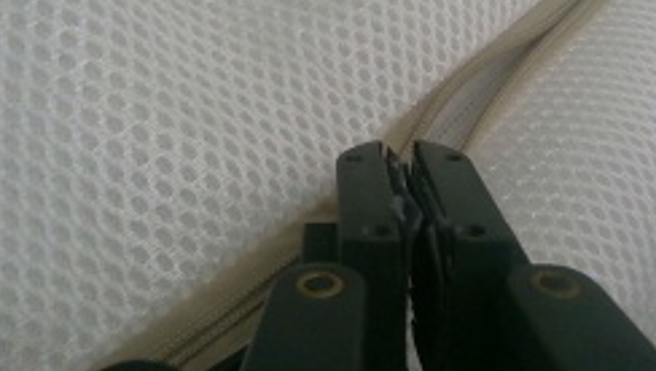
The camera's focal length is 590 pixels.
distance camera the zipper @ 530,49
(in cm) Answer in JSON.
=> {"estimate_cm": 13.5}
In this image, which is closer: the spot at 576,133 or the spot at 536,38? Answer in JSON.
=> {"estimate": "spot at 576,133"}
Please identify which of the spot at 154,106 and the spot at 627,141 is nearest the camera. Answer in JSON.
=> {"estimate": "spot at 154,106"}
Camera-to-spot at 178,299 range? (in cm) Answer in JSON.
=> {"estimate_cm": 8.6}
